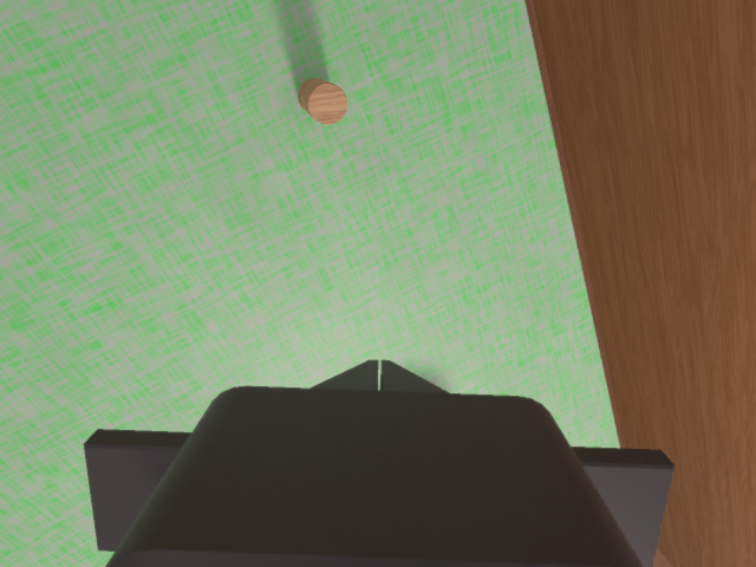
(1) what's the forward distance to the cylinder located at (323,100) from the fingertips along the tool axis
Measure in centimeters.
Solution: 20.2 cm
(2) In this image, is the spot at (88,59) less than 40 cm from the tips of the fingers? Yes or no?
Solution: Yes
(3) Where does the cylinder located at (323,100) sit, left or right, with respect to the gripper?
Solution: Left
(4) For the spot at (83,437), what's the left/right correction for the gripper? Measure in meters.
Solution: 0.251 m left
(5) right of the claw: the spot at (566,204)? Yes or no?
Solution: Yes
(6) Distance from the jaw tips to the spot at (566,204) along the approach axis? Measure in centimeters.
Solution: 32.7 cm
